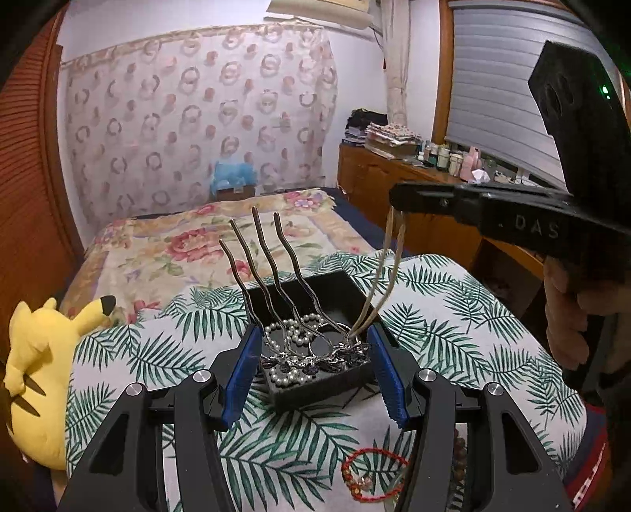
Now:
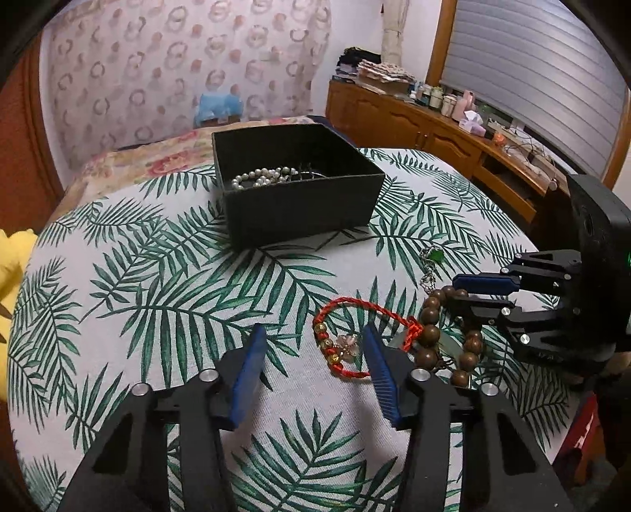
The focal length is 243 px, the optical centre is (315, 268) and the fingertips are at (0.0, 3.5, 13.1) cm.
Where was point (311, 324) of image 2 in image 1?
[340, 468]
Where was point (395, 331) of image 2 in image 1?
[400, 467]
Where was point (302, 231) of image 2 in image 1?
[331, 394]
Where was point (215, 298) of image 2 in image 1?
[267, 452]
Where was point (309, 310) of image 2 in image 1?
[338, 458]
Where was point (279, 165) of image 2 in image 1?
[304, 312]
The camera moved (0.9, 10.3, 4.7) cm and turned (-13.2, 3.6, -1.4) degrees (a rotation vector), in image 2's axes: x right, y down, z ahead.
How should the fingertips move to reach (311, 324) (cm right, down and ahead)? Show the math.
Same point in image 1: (340, 468)
Lens distortion: too large to triangulate
Estimated depth ~ 15.4 cm
Right of the camera ~ -0.3 cm
Down from the camera ~ 3.7 cm
Offset = (right, down, depth) - fingertips = (-0.3, 3.7, 15.4) - (0.0, 3.5, 13.1) = (-0.3, 0.2, 2.3) cm
If I closed now, would that point be between the fingertips? no
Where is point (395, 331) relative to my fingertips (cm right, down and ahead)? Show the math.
Same point in image 1: (400, 467)
Lens distortion: too large to triangulate
Estimated depth ~ 15.7 cm
Right of the camera ~ 5.5 cm
Down from the camera ~ 4.4 cm
Offset = (right, down, depth) - fingertips = (5.5, 4.4, 15.7) - (0.0, 3.5, 13.1) = (5.5, 0.9, 2.6) cm
If I closed now, would that point be between the fingertips? no
